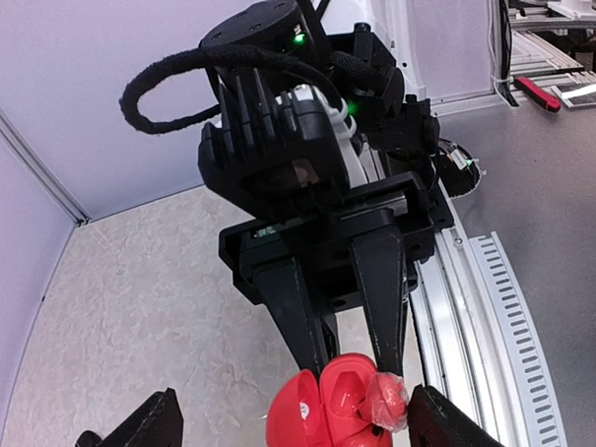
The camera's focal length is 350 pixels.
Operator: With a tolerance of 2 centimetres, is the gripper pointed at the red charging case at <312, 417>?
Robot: Yes.
